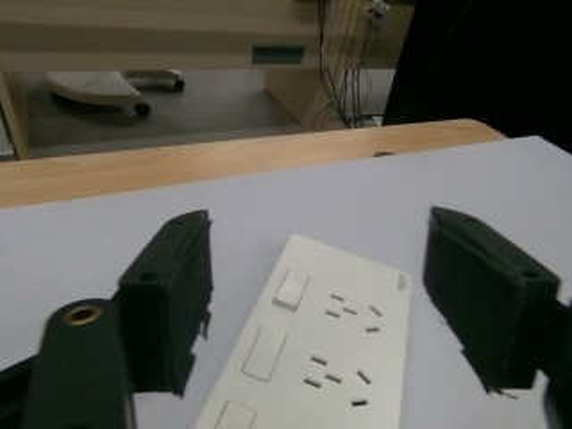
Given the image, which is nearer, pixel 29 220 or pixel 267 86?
pixel 29 220

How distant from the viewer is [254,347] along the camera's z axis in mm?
193

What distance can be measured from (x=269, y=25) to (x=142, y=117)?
0.727m

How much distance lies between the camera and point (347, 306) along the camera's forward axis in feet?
0.734

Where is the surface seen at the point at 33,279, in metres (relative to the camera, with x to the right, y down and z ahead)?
(-0.153, 0.039, 0.230)

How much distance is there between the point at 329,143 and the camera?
471 mm

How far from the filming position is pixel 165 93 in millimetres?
1925

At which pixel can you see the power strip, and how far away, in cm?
(320, 340), 20.3 cm

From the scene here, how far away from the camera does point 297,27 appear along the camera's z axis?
1.370m

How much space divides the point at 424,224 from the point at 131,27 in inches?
45.77

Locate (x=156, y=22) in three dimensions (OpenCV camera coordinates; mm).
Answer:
(-398, -590, 1179)

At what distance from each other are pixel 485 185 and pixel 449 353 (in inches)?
9.33

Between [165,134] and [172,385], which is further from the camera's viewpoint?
[165,134]

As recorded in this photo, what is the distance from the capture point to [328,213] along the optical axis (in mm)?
329

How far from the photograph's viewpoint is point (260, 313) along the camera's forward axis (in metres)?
0.210

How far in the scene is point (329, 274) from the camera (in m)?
0.241

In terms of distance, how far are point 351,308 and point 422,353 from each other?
5.7 cm

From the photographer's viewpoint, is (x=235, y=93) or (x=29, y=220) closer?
(x=29, y=220)
